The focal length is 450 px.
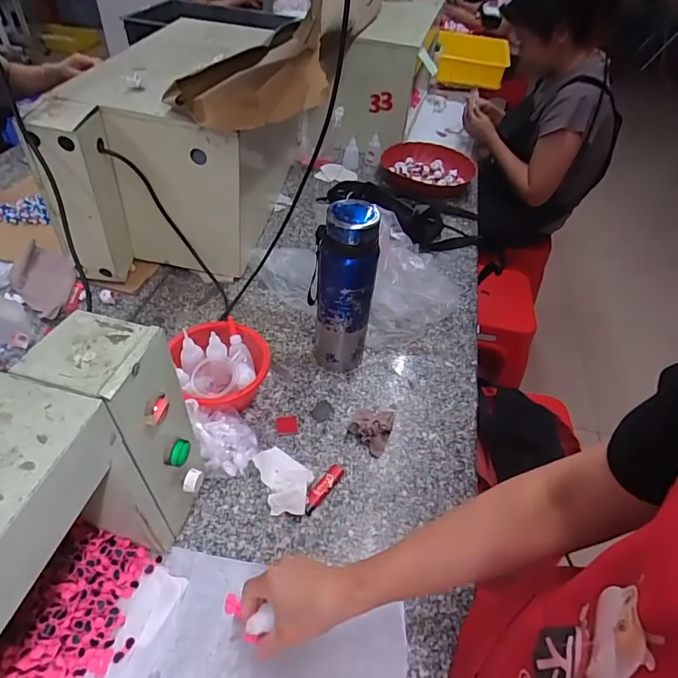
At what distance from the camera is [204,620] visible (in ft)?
1.594

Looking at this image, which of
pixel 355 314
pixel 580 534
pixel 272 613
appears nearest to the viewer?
pixel 580 534

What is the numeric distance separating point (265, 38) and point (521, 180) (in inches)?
30.18

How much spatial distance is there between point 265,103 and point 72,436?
1.749 ft

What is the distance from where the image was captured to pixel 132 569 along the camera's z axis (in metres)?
0.491

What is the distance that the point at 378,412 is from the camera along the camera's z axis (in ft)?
2.239

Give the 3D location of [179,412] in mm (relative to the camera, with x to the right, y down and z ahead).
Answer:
(-170, 79, 482)

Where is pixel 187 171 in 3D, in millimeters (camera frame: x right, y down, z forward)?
(-250, -276, 747)

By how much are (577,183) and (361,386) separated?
971 millimetres

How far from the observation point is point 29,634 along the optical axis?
43.9cm

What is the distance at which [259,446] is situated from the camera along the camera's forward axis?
638 millimetres

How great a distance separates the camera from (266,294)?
2.787 ft

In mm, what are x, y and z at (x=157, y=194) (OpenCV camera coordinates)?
(-312, -249, 780)

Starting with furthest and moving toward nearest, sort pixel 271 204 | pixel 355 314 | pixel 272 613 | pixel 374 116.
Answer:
pixel 374 116, pixel 271 204, pixel 355 314, pixel 272 613

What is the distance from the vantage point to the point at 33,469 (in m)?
0.293

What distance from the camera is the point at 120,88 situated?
73.3cm

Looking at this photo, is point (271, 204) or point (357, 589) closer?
point (357, 589)

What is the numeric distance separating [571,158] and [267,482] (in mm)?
1124

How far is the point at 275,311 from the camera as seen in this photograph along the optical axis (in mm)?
828

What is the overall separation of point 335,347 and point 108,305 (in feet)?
1.386

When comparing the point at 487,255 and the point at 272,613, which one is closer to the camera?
the point at 272,613

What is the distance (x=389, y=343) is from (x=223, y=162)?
1.316 ft
